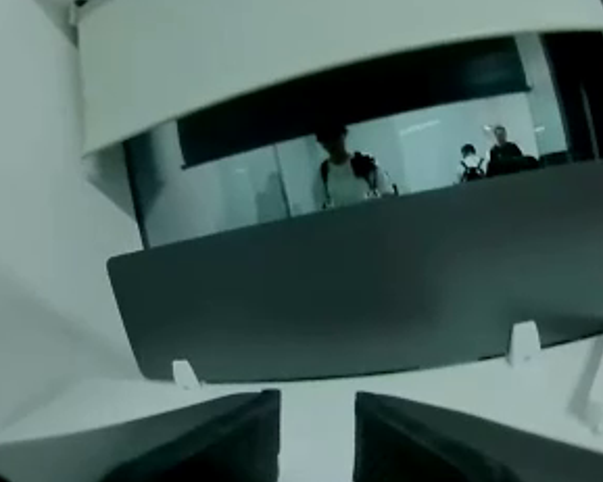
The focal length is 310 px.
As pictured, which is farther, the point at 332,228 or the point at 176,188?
the point at 176,188

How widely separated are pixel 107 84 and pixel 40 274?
49.3cm

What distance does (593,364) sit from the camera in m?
0.302

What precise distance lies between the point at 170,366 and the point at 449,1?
0.865 meters

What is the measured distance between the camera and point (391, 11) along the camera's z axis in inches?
20.39

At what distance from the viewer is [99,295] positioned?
2.549ft

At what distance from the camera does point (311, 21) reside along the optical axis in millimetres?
557

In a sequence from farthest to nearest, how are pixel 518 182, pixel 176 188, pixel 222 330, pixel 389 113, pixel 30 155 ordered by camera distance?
pixel 176 188
pixel 389 113
pixel 30 155
pixel 222 330
pixel 518 182

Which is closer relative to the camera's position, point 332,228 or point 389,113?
point 332,228

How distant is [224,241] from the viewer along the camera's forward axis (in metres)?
0.449

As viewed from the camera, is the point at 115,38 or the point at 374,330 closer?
the point at 374,330

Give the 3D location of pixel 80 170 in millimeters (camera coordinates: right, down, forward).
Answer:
(-617, -196, 775)

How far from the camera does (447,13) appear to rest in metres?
0.492

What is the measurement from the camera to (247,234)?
1.437ft

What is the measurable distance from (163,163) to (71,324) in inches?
27.23

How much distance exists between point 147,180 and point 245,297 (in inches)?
31.97

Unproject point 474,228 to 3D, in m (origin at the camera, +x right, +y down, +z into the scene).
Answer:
(0.216, -0.016, 0.363)

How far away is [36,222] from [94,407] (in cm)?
44.6

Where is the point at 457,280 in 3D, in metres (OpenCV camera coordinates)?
(0.202, 0.052, 0.380)

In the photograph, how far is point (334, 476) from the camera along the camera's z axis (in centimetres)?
27.6

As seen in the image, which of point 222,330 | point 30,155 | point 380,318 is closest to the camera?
point 380,318

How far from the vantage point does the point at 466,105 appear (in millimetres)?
916

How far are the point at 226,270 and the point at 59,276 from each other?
52.3 cm
